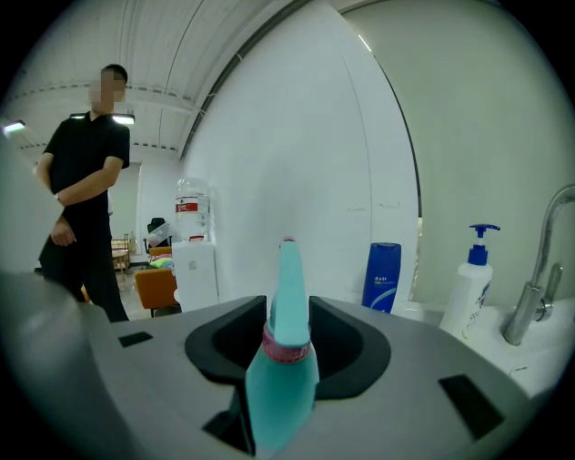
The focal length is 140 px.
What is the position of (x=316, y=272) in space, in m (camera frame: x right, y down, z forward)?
(0.079, 0.118, 0.366)

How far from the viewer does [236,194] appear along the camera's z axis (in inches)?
26.55

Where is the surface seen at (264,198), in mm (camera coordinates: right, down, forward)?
(-89, -122, 514)

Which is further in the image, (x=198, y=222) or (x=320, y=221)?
(x=198, y=222)

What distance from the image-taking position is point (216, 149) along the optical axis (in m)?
0.934

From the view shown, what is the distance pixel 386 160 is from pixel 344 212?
0.493 feet

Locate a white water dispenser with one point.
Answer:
[195,262]

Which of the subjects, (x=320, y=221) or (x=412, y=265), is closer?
(x=412, y=265)

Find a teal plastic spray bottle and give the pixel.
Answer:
(287,362)

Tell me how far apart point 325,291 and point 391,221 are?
240mm

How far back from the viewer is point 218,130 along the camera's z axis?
3.109 feet

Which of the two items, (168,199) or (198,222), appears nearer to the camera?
(198,222)

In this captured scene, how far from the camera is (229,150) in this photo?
754 mm

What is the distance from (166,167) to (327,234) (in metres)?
4.361

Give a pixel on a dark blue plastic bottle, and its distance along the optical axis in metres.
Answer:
(386,277), 0.184 metres

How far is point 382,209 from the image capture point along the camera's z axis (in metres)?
0.252

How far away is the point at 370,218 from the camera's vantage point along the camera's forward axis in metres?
0.270

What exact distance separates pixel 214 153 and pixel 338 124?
1.064m

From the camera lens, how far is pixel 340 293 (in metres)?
0.317

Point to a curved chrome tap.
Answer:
[536,275]

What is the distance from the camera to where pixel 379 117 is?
231mm
